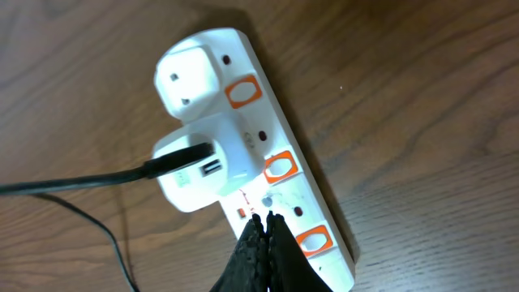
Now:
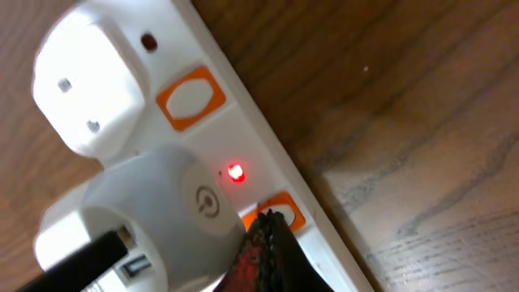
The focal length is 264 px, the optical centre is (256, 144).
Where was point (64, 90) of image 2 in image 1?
[173, 80]
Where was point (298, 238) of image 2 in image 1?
[292, 178]
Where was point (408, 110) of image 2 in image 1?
[363, 113]
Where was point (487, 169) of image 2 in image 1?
[405, 151]
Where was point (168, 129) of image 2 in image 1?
[228, 107]
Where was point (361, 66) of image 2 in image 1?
[338, 85]
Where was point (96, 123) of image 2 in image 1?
[187, 100]
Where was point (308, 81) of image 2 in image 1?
[309, 91]
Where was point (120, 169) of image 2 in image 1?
[208, 119]
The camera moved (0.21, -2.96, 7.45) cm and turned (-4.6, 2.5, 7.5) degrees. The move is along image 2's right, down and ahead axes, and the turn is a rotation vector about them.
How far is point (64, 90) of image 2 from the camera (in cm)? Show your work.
Same point in image 1: (173, 80)
Lens distortion: small
Without the rotation = (173, 80) rotated by (4.6, -2.5, -7.5) degrees = (149, 69)
Shift in x = 149 - 64 = 85 px
Pixels from centre = 149 - 256 = -107 px
Depth = (focal length * move right - pixels from centre * move ahead) / shift = (264 * 0.21 - (-107) * 7.45) / 85 = (55.44 - (-797.15)) / 85 = 852.59 / 85 = 10.0 cm
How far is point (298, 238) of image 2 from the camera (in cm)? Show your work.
Same point in image 1: (292, 178)
Lens distortion: small
Without the rotation = (292, 178) rotated by (4.6, -2.5, -7.5) degrees = (283, 152)
Shift in y = 152 - 238 = -86 px
Pixels from centre = 152 - 144 = 8 px
Depth = (focal length * move down - pixels from centre * move ahead) / shift = (264 * (-2.96) - 8 * 7.45) / (-86) = (-781.44 - 59.6) / (-86) = -841.04 / (-86) = 9.8 cm
